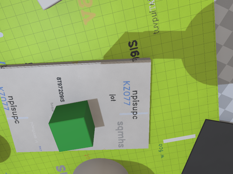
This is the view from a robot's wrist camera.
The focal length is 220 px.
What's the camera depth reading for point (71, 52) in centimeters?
about 24.5 centimeters
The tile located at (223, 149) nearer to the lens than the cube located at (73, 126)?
no
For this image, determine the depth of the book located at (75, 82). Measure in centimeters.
about 25.0 centimeters
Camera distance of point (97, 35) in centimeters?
about 23.8 centimeters
